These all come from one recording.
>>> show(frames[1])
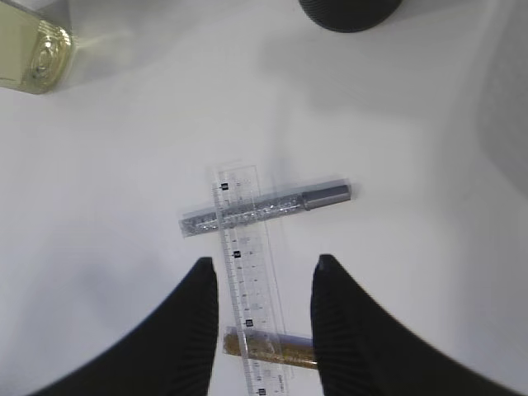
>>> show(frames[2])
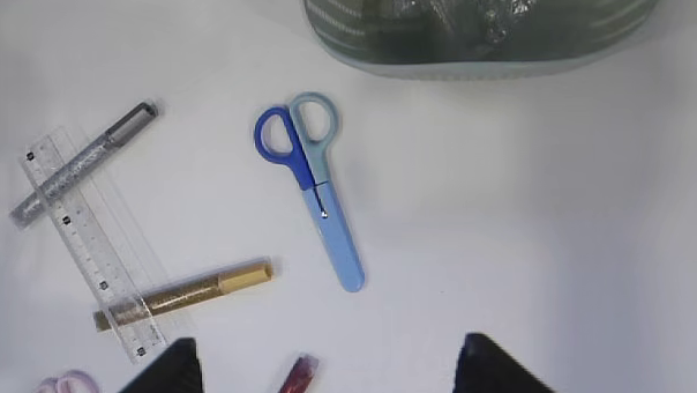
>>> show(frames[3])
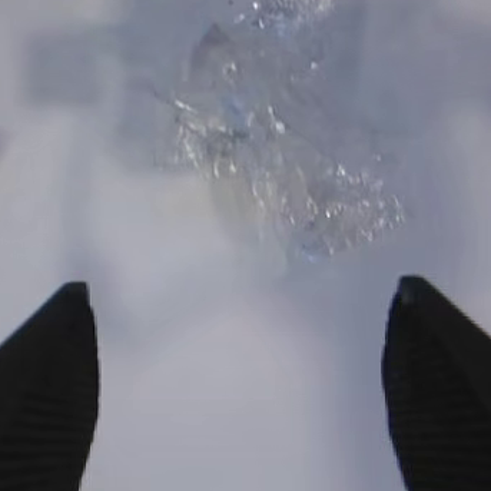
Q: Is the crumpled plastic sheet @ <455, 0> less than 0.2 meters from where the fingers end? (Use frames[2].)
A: no
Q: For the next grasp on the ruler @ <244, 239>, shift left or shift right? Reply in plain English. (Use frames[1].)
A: Left for the ruler @ <244, 239>.
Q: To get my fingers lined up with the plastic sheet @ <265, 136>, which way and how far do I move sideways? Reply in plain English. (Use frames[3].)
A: Maybe 0.011 meters to the right.
